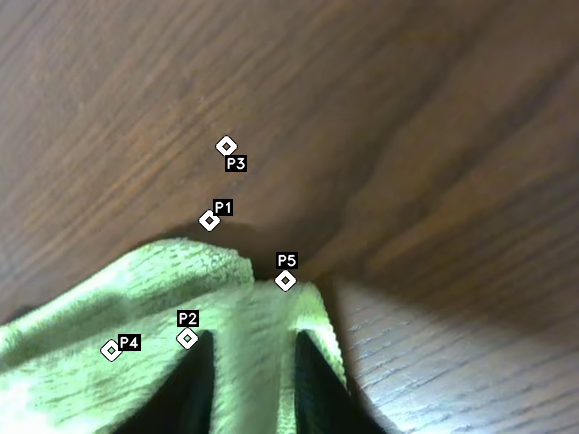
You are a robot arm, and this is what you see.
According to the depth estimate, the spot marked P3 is 15.3 cm from the camera.
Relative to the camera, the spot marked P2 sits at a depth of 14.5 cm.
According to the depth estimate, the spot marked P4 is 16.0 cm from the camera.
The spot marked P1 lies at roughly 15.5 cm from the camera.
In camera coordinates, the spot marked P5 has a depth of 14.2 cm.
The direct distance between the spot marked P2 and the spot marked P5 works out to 4.4 cm.
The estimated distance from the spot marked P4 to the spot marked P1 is 7.1 cm.
